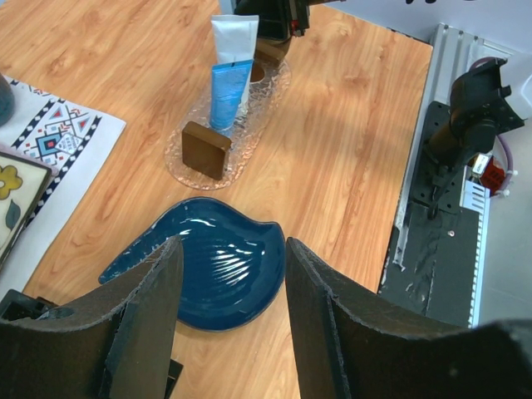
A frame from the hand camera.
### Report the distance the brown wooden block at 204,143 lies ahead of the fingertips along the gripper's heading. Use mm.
245 millimeters

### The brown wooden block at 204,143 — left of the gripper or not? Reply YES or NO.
YES

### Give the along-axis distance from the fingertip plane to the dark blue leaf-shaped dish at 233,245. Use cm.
15.3 centimeters

